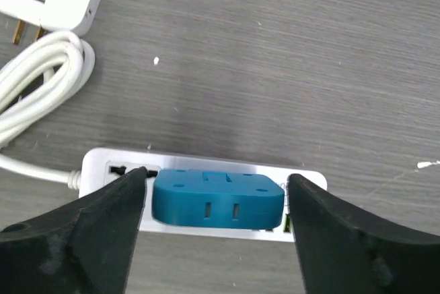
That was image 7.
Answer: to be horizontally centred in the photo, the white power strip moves right.
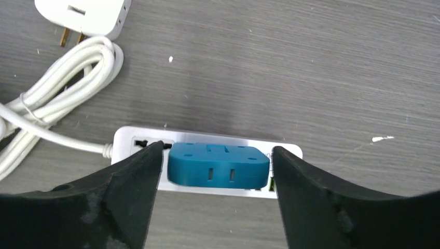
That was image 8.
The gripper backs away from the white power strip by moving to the right.
